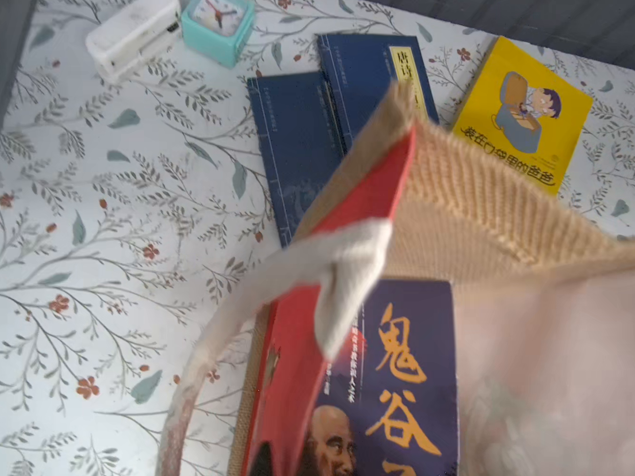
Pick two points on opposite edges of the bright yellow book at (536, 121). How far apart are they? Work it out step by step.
True span ≈ 14.5 cm
Opposite edges: (475, 83), (576, 146)
Apparent span = √((576 - 475)² + (146 - 83)²) = 119 px
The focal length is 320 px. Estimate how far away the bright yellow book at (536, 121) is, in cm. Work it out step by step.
Depth = focal length × true span / apparent span = 320 × 14.5 / 119 = 39.0 cm
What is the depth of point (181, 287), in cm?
31.2
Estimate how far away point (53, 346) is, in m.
0.29
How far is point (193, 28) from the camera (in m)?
0.33
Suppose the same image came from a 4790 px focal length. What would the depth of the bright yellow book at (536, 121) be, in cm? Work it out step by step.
Depth = focal length × true span / apparent span = 4790 × 14.5 / 119 = 583.7 cm
